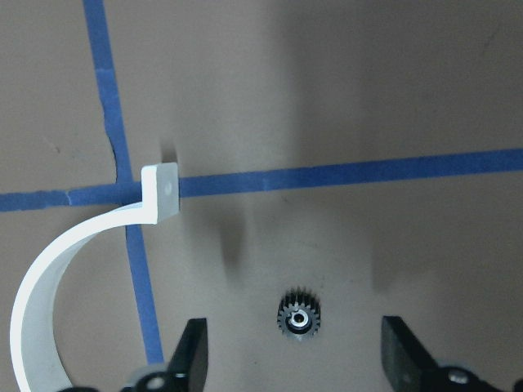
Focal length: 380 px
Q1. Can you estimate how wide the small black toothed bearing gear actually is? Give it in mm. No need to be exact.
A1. 21 millimeters

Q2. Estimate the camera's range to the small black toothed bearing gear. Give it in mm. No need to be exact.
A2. 190 millimeters

